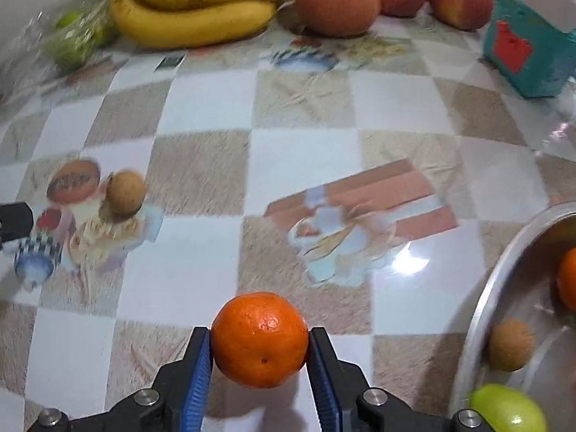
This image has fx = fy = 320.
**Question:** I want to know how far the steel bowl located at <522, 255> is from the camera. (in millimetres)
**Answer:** Approximately 112 mm.

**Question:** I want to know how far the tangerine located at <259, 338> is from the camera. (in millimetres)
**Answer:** Approximately 105 mm.

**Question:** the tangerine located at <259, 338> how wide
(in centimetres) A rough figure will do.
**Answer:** I'd put it at 3 cm.

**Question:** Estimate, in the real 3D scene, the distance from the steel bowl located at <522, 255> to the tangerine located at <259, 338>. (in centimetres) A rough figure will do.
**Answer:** I get 13 cm.

